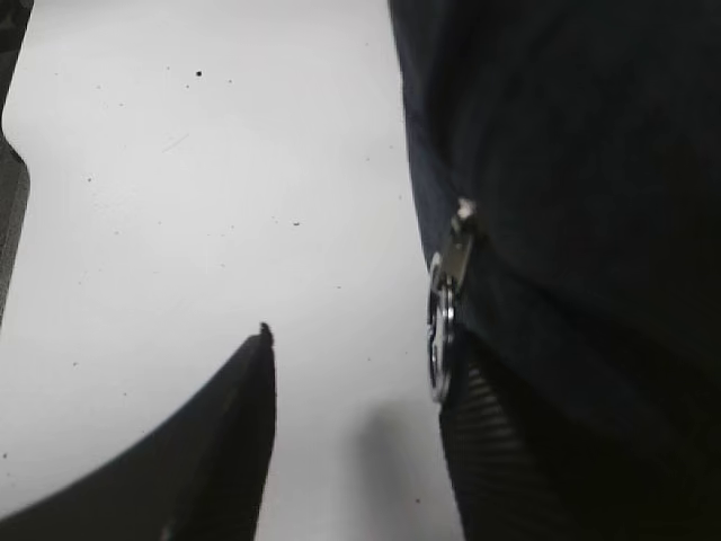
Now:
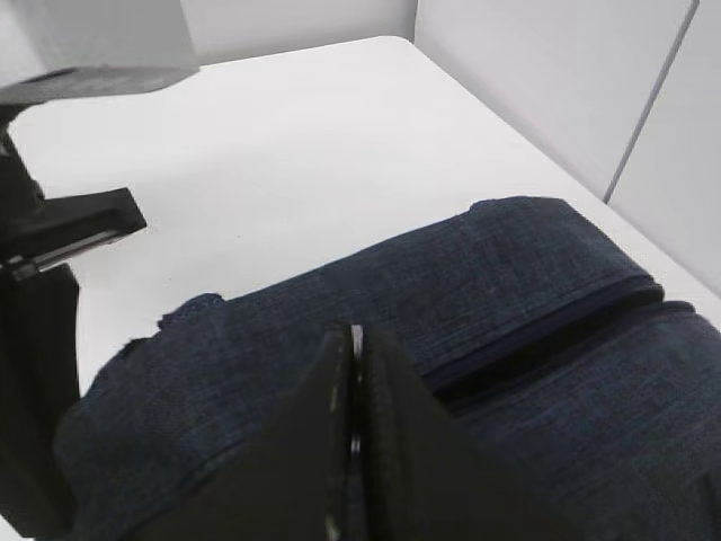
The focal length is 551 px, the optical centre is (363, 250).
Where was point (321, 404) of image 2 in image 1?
on the gripper
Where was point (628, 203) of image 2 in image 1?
out of view
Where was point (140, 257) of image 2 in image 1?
out of view
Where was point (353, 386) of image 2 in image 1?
on the gripper
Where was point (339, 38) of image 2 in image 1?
out of view
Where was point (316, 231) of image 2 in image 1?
out of view
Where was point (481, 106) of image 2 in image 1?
out of view
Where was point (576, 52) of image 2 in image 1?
out of view
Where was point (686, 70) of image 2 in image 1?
out of view
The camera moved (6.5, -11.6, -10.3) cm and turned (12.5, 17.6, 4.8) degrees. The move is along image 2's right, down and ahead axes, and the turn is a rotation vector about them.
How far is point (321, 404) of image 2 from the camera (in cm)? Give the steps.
Match in image 1: it moves with the camera, so can't triangulate
Depth ~ 8.7 cm
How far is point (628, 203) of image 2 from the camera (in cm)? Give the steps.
Match in image 1: out of view, so can't triangulate
Depth ~ 48.9 cm
